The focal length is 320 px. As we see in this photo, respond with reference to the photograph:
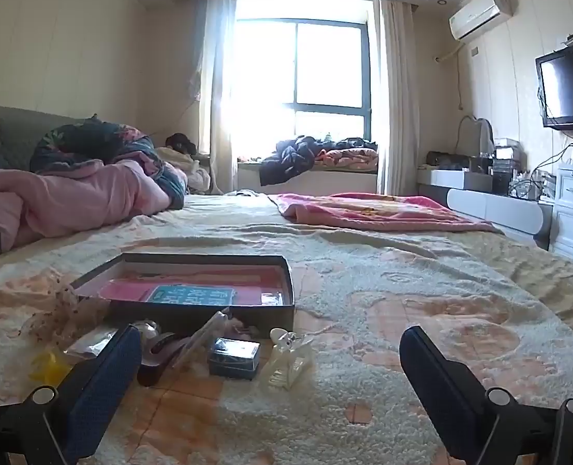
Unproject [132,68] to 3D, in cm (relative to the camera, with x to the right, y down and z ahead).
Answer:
(-155.0, -170.6, 267.3)

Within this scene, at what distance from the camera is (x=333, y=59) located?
3418mm

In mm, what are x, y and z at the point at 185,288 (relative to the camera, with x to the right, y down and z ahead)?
(-157, 87, 472)

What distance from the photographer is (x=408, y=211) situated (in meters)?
1.294

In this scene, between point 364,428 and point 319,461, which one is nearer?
point 319,461

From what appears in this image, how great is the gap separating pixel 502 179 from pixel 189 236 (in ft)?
7.621

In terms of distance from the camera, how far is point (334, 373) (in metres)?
0.266

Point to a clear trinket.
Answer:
(290, 359)

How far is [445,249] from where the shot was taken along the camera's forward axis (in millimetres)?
740

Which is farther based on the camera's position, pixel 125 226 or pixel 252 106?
pixel 252 106

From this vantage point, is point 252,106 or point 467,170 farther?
point 252,106

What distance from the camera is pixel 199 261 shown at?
21.60 inches

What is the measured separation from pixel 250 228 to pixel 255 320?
60.6cm

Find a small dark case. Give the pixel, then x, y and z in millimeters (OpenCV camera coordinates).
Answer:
(234, 357), at (-45, 109, 259)

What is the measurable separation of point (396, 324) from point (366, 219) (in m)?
0.682

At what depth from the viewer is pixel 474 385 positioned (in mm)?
67

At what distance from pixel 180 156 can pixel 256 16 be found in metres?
2.156

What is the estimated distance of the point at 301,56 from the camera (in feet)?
11.119

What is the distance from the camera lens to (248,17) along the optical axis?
10.514 ft
